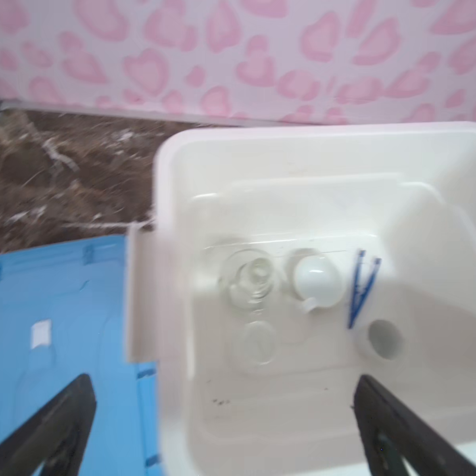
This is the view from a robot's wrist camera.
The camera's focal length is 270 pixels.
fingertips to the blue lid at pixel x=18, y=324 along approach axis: 17.7 cm
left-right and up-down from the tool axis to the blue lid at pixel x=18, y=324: left: 23.3 cm / down: 13.6 cm
